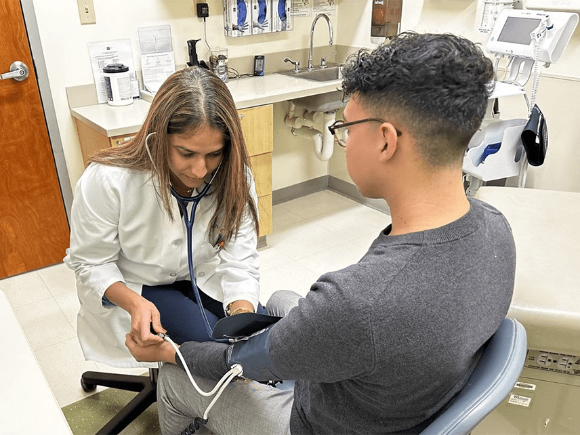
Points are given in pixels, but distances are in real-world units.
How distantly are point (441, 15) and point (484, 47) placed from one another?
330 millimetres

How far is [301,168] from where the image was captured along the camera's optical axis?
3.43m

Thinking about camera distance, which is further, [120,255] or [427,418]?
[120,255]

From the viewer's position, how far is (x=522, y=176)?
2169mm

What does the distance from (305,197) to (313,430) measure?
2.60 m

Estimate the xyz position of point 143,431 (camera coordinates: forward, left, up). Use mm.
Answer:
(1660, 477, -699)

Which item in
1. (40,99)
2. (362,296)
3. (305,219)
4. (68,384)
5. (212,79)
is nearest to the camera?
(362,296)

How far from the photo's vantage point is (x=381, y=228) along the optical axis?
303 centimetres

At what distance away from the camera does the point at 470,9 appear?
2.49 meters

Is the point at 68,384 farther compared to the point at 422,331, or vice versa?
the point at 68,384

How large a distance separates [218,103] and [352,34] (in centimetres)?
219

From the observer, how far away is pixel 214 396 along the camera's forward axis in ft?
3.62

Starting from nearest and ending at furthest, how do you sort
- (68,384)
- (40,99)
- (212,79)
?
(212,79) < (68,384) < (40,99)

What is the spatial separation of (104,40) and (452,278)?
2.18m

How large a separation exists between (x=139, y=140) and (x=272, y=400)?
0.71 m

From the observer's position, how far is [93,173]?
1295 millimetres

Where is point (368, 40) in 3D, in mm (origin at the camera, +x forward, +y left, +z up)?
(3046, -471, 1059)

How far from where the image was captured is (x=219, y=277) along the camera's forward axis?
4.87 ft

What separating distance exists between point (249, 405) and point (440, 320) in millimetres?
524

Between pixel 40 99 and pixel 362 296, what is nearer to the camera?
pixel 362 296

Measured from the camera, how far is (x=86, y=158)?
8.10 ft

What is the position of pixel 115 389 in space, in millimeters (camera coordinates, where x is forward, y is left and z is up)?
(1819, 626, -616)

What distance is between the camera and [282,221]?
3129mm
